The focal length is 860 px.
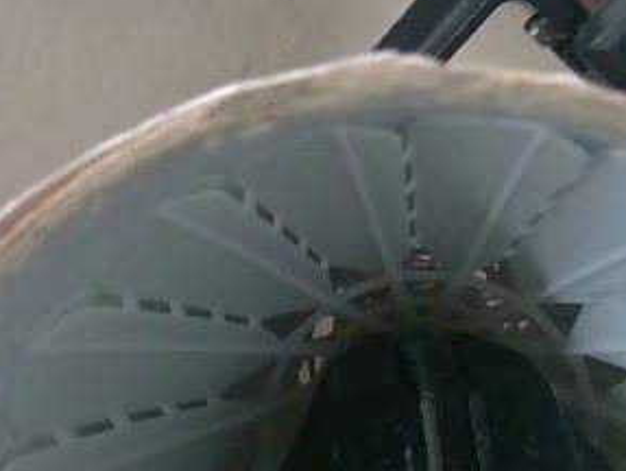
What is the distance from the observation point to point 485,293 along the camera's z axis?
0.085 m

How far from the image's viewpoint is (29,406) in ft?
0.195

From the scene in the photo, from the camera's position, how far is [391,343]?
8.2cm

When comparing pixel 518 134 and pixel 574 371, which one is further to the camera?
pixel 574 371

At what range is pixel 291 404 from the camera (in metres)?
0.089

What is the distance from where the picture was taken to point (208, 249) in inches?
2.51

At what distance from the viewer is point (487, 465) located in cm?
6.4

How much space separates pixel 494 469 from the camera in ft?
0.209

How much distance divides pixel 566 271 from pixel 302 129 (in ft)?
0.100

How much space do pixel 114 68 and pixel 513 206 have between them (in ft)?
0.547

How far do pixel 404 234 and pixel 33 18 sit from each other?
174 millimetres

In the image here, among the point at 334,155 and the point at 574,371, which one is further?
the point at 574,371

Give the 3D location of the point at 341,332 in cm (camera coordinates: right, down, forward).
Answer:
(0.3, 1.0, 8.9)

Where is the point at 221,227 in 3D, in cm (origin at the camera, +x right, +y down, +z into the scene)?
(-0.7, -0.1, 6.3)

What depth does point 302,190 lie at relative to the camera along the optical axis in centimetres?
6.2

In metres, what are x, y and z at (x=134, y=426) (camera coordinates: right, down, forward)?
(-0.014, 0.016, 0.070)

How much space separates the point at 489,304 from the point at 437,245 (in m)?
0.014

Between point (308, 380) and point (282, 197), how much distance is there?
0.034 m

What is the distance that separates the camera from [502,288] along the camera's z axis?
83 millimetres

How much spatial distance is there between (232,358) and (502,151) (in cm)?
3.4
